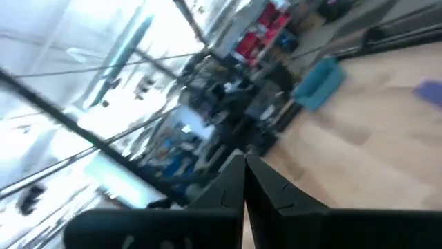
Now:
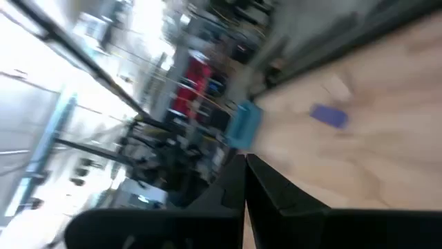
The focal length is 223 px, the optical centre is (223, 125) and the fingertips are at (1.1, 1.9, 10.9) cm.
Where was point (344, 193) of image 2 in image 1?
[427, 179]
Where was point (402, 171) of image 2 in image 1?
out of view
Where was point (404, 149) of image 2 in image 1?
out of view
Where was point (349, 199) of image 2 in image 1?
[431, 188]
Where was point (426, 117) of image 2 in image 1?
out of view
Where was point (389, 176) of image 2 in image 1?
out of view
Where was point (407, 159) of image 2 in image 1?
out of view
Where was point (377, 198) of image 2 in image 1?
out of view
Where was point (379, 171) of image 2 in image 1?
out of view
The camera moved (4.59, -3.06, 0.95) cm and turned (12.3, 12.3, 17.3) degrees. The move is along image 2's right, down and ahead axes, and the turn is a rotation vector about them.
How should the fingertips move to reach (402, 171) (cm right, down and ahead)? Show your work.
Same point in image 1: out of view, so can't triangulate
Depth ~ 22.5 cm
Right of the camera ~ 18.3 cm
Down from the camera ~ 4.7 cm
Offset = (right, down, depth) - fingertips = (18.3, 4.7, 22.5) - (1.1, 1.9, 10.9) = (17.2, 2.8, 11.6) cm
Would closing now pinch that exact spot? no
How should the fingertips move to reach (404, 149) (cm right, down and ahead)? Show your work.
Same point in image 1: out of view, so can't triangulate
Depth ~ 23.3 cm
Right of the camera ~ 19.1 cm
Down from the camera ~ 2.4 cm
Offset = (right, down, depth) - fingertips = (19.1, 2.4, 23.3) - (1.1, 1.9, 10.9) = (18.0, 0.5, 12.4) cm
Would closing now pinch that exact spot? no
